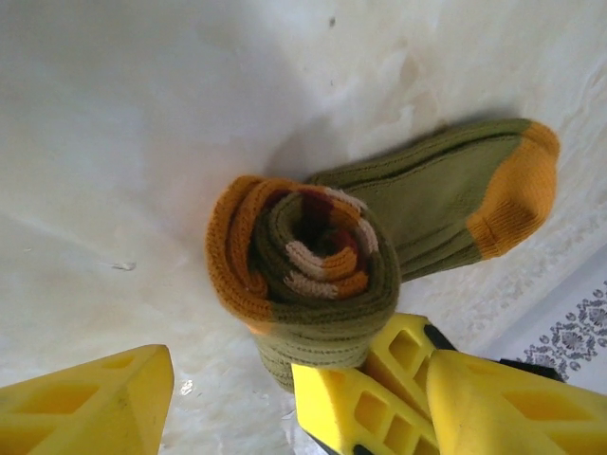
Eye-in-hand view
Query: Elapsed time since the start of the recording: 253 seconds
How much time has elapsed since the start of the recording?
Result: A total of 253 seconds has elapsed since the start of the recording.
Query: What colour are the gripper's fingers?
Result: The gripper's fingers are yellow.
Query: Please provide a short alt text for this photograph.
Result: A rolled-up sock and a flat sock lie on a pale, marbled surface beside the yellow fingers of a gripper.
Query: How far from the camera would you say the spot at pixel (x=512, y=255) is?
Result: around 12.8 inches
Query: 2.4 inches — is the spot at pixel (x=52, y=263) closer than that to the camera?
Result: nope
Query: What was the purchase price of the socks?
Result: The price of the socks cannot be determined from the photograph.
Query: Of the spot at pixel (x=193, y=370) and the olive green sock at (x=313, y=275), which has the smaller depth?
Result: the olive green sock at (x=313, y=275)
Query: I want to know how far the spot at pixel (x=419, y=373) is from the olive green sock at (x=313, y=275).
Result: around 2.9 inches
